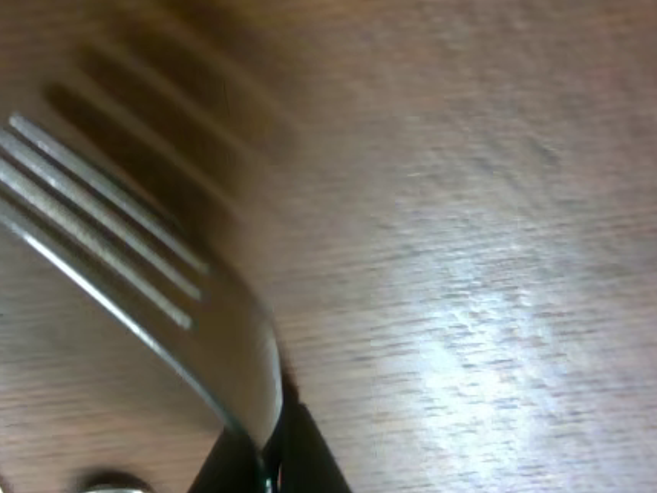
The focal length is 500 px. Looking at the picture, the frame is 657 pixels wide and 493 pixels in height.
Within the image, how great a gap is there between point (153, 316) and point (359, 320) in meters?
0.04

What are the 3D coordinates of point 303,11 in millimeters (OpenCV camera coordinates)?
(-3, -32, 67)

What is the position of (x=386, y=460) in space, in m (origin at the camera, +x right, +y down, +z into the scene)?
(0.012, 0.045, 0.107)

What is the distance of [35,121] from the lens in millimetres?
67

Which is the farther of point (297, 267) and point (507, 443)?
point (507, 443)

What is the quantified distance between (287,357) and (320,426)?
0.062 feet

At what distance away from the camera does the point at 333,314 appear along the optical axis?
89 millimetres

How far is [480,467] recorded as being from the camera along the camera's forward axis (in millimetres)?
111

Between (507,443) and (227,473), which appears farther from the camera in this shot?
(507,443)

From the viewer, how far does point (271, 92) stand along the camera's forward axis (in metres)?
0.07

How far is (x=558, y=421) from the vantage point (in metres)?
0.11

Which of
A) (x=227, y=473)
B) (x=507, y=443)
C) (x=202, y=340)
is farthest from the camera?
(x=507, y=443)

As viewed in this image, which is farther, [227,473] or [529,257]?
[529,257]

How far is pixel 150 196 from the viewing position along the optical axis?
0.244ft

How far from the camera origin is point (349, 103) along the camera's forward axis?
0.07 metres

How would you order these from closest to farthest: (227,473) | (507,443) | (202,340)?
(227,473)
(202,340)
(507,443)

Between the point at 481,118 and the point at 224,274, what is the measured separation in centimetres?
4.7

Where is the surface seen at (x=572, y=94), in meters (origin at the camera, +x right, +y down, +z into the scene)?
(0.035, -0.022, 0.077)

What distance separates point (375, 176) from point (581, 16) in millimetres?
35

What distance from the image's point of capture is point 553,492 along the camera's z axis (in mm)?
118

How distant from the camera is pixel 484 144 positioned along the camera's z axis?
0.259 feet
